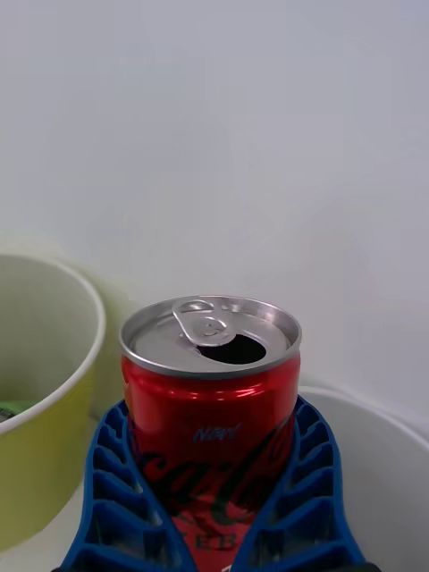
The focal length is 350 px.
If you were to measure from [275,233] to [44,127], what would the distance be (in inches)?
8.71

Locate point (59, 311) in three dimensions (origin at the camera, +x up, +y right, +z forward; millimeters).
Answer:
(-26, -159, 362)

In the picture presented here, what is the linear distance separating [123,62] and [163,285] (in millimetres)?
176

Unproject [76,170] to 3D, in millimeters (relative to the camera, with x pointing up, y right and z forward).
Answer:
(103, -121, 307)

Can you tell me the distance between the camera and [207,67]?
242 millimetres

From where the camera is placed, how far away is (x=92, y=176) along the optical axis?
30.4 centimetres

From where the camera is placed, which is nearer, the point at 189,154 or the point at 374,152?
the point at 374,152

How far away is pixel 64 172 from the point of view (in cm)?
31.3

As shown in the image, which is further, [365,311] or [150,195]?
[150,195]

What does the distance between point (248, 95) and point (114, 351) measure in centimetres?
27.8

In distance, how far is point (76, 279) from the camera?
33.8 centimetres

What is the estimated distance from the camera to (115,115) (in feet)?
0.911

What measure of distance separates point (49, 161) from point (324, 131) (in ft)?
0.773

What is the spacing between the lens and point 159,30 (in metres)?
0.244

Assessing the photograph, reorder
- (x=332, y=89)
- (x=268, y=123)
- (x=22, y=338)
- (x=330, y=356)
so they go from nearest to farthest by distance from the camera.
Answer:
(x=332, y=89) → (x=268, y=123) → (x=330, y=356) → (x=22, y=338)

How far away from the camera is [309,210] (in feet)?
0.831

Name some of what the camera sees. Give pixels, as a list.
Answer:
- open-topped can (211, 415)

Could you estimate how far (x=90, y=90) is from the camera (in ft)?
0.908
